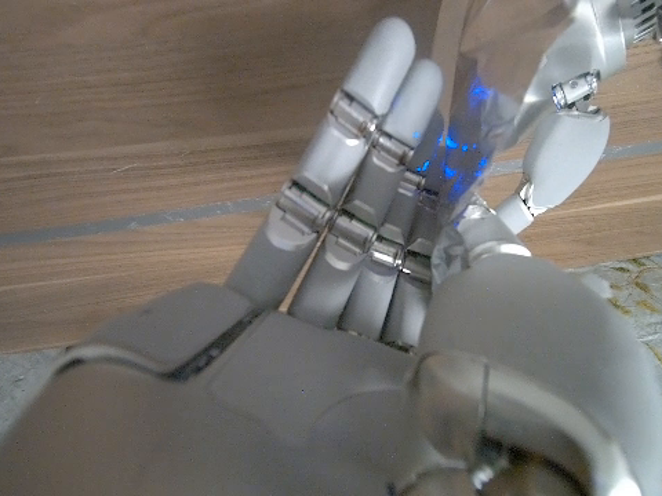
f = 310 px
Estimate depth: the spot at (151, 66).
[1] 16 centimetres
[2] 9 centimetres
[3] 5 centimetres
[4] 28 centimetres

[4]

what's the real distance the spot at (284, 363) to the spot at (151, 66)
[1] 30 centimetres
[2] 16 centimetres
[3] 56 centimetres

[1]

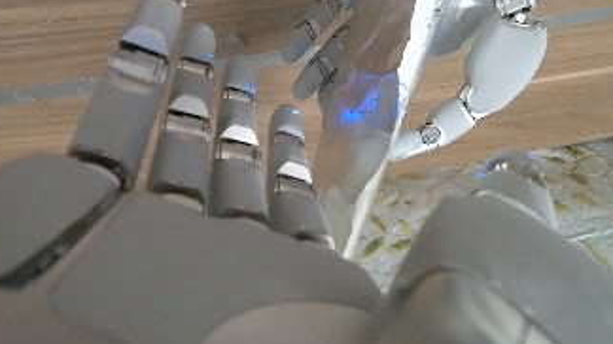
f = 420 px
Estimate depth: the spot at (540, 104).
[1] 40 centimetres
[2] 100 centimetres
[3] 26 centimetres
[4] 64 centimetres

[4]

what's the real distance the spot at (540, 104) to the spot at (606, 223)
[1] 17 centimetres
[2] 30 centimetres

[1]

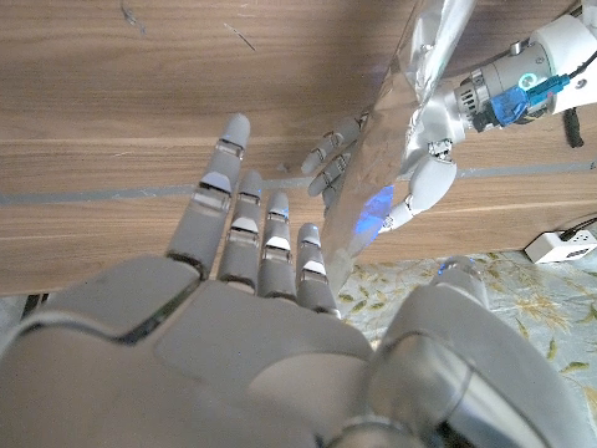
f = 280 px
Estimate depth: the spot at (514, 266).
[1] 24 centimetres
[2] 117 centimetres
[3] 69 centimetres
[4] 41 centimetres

[3]

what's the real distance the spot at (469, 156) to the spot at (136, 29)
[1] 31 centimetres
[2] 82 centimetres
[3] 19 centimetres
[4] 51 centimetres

[4]

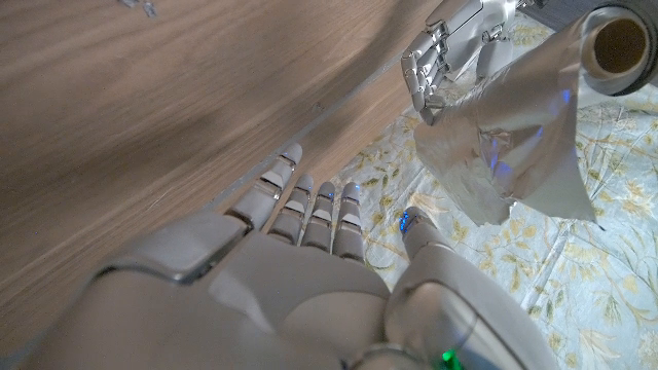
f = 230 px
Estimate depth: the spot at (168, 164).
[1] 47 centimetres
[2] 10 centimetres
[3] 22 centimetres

[3]

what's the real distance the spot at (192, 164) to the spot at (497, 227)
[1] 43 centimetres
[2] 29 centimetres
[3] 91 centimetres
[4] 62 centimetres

[4]

